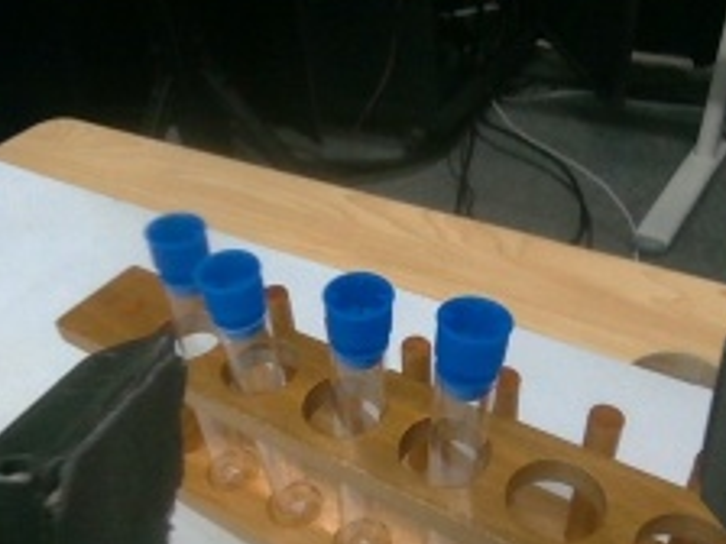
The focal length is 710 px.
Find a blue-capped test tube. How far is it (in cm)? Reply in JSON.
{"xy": [474, 325], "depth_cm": 15.4}
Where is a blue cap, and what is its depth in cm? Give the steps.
Pixel: (361, 296)
Endpoints: (359, 273), (359, 367)
Size in the image = 367 − 273 = 94 px
True size ≈ 2.2 cm
Depth = focal length × true size / size in the image = 710 × 2.2 / 94 = 16.6 cm
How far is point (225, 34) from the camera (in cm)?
151.2
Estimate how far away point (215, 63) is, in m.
1.523
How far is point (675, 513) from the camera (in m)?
0.156
